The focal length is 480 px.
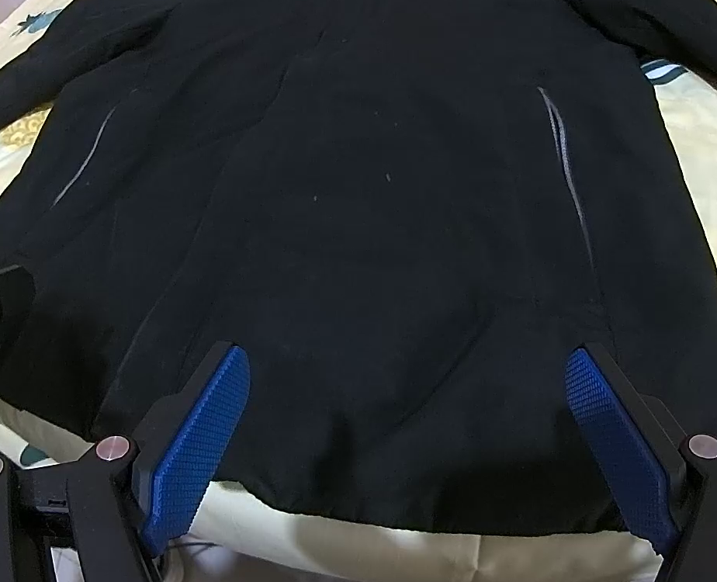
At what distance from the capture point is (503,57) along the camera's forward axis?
0.319 meters

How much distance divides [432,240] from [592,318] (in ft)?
0.282

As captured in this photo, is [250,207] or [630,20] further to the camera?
[630,20]

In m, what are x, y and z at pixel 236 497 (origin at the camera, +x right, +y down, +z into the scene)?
(-0.059, 0.099, 0.207)

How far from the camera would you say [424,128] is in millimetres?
276

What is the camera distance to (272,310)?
210mm

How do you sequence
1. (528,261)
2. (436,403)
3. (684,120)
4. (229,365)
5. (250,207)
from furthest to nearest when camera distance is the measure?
(684,120) → (250,207) → (528,261) → (436,403) → (229,365)

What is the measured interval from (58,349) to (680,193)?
0.353 m

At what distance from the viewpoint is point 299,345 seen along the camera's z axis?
0.659ft

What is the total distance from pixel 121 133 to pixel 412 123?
0.745 feet

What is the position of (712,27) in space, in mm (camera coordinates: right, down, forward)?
(322, -231, 296)

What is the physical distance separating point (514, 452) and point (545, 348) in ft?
0.158

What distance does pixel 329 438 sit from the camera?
185 millimetres

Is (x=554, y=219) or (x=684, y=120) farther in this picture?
(x=684, y=120)

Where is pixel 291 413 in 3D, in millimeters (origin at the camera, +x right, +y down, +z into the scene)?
(-27, 50, 189)

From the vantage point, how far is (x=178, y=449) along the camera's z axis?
0.080 m

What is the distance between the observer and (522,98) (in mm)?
287

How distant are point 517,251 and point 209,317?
0.489 feet

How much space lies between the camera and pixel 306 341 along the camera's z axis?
0.202 m

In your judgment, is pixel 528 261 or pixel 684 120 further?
pixel 684 120

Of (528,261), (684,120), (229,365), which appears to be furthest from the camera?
(684,120)

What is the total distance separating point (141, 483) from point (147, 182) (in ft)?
0.794

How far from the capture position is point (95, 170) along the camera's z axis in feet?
1.018
